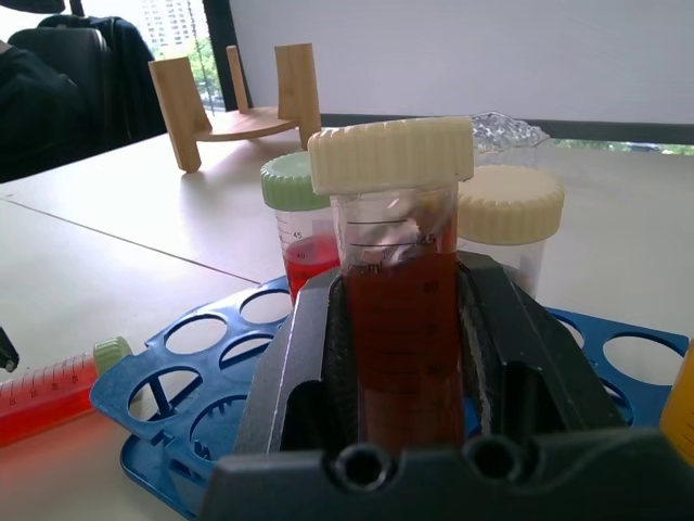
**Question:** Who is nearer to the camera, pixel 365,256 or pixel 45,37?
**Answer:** Pixel 365,256.

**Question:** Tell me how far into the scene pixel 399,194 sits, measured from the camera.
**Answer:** 0.079m.

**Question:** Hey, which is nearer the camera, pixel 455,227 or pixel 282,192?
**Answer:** Pixel 455,227.

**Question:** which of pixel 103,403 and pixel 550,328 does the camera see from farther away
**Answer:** Pixel 103,403.

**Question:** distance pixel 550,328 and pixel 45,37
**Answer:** 1.275m.

